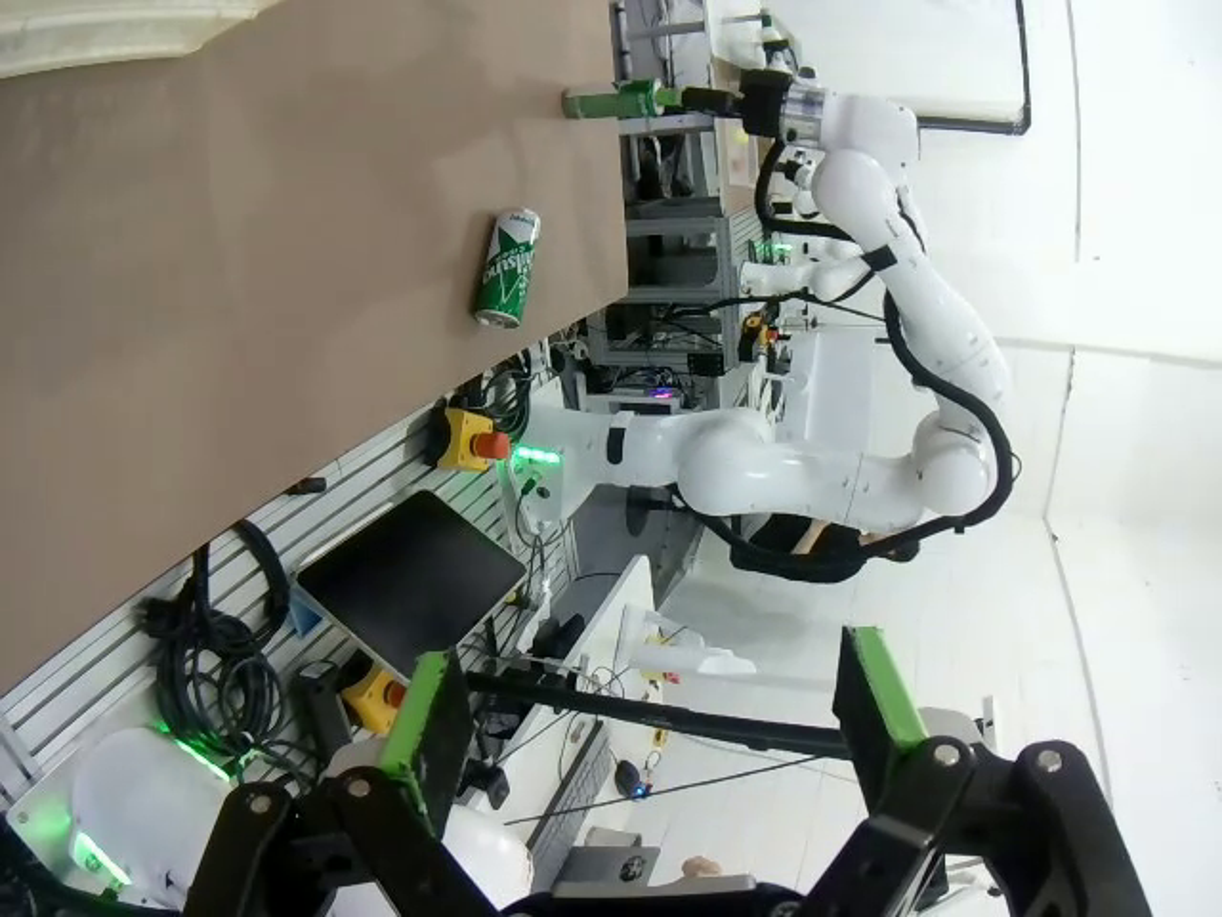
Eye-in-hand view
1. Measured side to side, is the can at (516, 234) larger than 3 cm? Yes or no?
Yes.
